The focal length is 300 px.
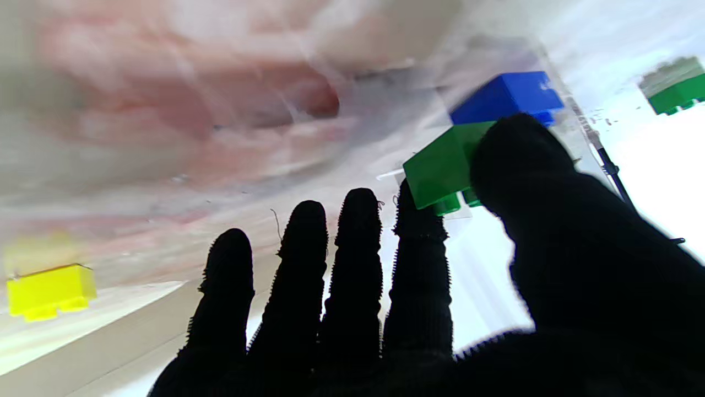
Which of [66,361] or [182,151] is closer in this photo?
[182,151]

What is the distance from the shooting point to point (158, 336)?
41.9 cm

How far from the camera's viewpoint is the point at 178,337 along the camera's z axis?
0.424 m

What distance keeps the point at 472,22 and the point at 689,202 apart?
106.3 cm

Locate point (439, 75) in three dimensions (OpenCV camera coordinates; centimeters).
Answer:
(3.4, -4.3, 10.7)

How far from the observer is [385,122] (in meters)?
0.129

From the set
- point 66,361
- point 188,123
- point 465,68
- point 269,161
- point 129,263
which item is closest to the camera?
point 188,123

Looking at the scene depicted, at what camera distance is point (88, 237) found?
0.460 ft

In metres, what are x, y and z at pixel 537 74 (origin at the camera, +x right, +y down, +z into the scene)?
(0.084, -0.053, 0.129)

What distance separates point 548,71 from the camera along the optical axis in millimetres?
134

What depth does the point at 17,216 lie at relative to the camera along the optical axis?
100mm

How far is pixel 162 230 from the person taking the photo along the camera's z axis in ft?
0.555

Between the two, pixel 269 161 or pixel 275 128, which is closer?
pixel 275 128

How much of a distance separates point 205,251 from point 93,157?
0.193 meters

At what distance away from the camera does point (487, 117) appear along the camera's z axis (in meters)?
0.127

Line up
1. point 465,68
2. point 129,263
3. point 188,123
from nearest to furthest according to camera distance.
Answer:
1. point 188,123
2. point 465,68
3. point 129,263

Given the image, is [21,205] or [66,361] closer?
[21,205]

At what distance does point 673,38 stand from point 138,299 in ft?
1.857

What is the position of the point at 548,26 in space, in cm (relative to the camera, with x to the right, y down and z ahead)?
(6.8, -5.7, 9.9)

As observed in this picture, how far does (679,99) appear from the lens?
267 mm

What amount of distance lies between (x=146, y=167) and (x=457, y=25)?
0.105m

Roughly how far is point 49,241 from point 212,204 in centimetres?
6.7

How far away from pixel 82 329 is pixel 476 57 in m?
0.539
